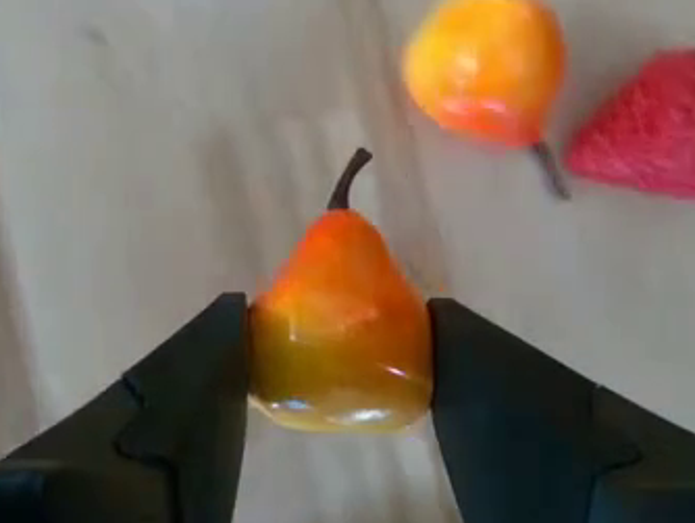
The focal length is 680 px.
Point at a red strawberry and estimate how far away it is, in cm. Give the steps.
Location: (658, 144)
Edge pixels: (657, 55), (657, 192)
Size in the image = 192 - 55 = 137 px
Real size ≈ 2.9 cm
Distance = focal length × real size / size in the image = 680 × 2.9 / 137 = 14.4 cm
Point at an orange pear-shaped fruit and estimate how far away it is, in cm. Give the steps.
Location: (340, 319)
Edge pixels: (262, 293), (414, 289)
Size in the image = √((414 - 262)² + (293 - 289)²) = 152 px
Real size ≈ 2.3 cm
Distance = focal length × real size / size in the image = 680 × 2.3 / 152 = 10.3 cm
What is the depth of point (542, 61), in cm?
13.1
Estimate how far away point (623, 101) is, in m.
0.142
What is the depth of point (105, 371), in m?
0.156
